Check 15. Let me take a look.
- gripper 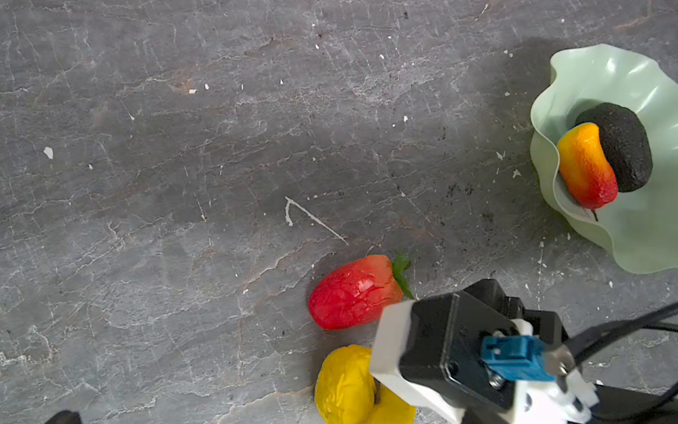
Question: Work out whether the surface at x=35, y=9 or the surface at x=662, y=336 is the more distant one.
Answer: The surface at x=662, y=336.

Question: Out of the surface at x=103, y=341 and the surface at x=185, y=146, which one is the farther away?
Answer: The surface at x=185, y=146.

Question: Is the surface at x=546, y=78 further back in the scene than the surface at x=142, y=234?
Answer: Yes.

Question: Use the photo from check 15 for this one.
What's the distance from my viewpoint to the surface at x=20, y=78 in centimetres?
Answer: ~28.7 cm.

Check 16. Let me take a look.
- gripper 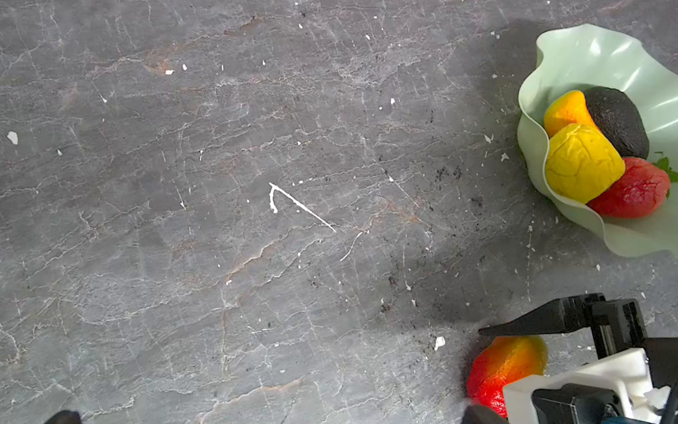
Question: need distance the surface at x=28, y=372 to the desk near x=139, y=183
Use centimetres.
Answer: ~14.4 cm.

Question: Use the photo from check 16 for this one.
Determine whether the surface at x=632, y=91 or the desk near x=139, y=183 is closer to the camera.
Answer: The desk near x=139, y=183.

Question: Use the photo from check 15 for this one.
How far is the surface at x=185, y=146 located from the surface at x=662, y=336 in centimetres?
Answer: ~51.2 cm.

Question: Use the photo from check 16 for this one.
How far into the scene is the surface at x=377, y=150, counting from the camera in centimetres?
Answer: ~38.3 cm.

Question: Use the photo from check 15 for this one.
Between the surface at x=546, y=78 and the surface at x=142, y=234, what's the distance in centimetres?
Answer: ~47.7 cm.

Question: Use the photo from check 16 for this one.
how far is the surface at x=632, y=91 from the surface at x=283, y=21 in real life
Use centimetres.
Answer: ~39.3 cm.

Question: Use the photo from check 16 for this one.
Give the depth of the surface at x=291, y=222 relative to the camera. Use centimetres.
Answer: ~33.1 cm.

